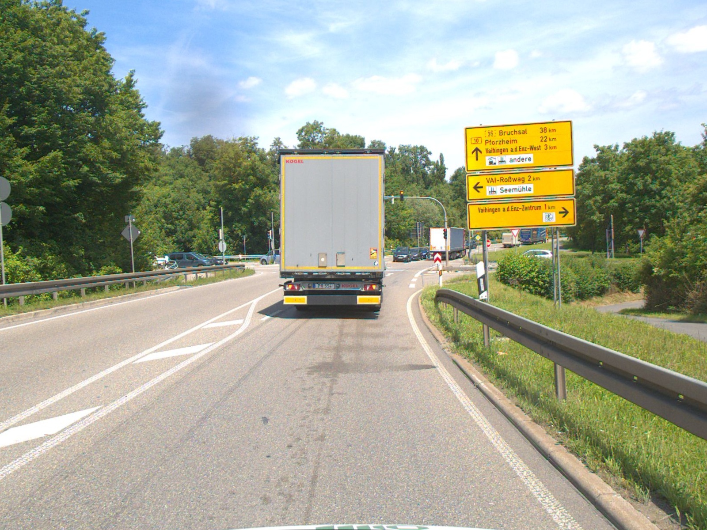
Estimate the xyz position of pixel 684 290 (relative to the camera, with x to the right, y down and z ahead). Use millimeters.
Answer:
(13050, 970, 28503)

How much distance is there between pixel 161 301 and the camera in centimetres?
2271

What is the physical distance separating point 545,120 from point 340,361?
1289 cm

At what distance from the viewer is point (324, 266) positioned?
17.0 metres

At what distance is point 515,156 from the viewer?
66.9ft

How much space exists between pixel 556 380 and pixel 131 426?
14.8 ft

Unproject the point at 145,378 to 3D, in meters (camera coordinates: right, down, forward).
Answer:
(-2.64, 1.37, 8.99)

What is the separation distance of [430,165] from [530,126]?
297cm

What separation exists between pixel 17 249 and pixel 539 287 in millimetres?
24226

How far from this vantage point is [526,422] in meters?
6.45

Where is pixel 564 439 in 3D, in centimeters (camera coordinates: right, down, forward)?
(170, 134, 581)

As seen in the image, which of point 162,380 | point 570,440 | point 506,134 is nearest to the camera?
point 570,440

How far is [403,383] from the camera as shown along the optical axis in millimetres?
8794

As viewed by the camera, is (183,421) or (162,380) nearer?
(183,421)

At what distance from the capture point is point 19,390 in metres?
8.05

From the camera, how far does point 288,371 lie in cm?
957

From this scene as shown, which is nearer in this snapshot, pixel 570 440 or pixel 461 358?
pixel 570 440

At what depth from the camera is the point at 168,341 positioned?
12683 millimetres

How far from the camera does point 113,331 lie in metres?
14.2

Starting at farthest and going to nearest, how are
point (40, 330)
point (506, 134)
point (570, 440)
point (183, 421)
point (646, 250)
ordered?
point (646, 250)
point (506, 134)
point (40, 330)
point (183, 421)
point (570, 440)

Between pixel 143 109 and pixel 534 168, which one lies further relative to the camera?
pixel 143 109

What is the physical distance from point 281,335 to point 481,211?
29.2 ft

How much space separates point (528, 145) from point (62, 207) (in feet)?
56.0
